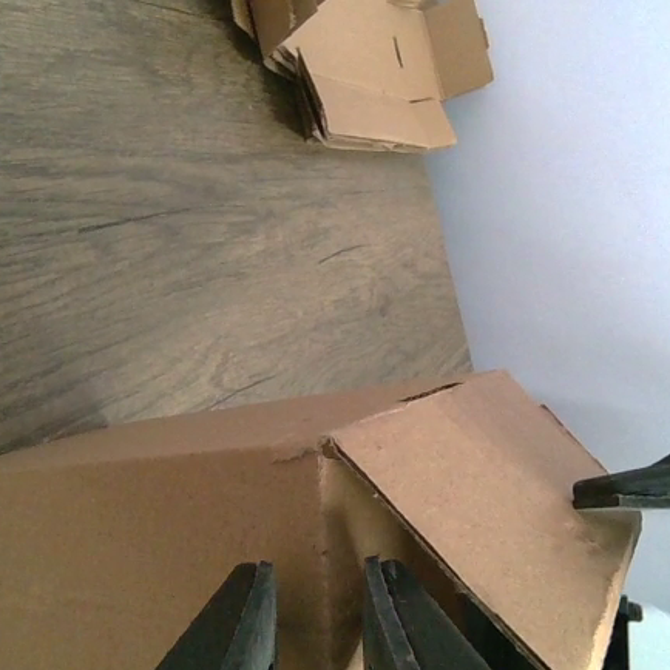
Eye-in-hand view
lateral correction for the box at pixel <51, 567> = left
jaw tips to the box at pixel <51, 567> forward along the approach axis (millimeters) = 37
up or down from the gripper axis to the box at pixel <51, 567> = down
